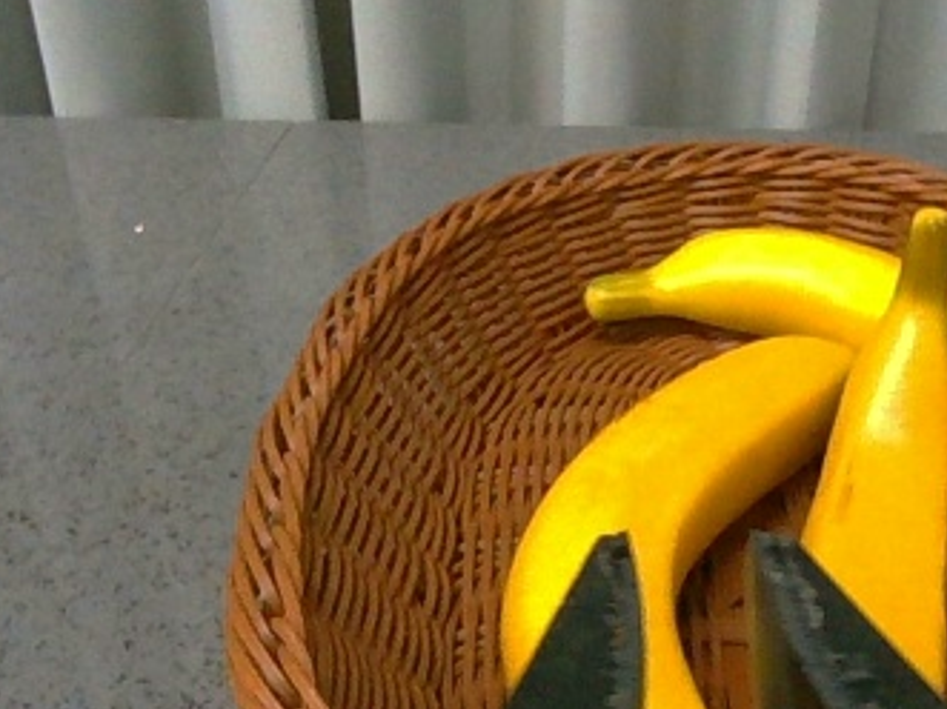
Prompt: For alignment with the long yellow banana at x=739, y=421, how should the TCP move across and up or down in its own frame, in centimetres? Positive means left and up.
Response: (-3.9, -10.9)

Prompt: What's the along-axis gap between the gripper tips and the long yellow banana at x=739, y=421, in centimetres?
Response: 17.2

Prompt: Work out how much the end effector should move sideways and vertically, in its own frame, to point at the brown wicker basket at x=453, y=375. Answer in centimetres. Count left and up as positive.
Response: (4.2, -12.7)

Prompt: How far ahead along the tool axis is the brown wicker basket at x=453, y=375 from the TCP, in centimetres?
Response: 22.0

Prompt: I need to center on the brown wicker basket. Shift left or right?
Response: left

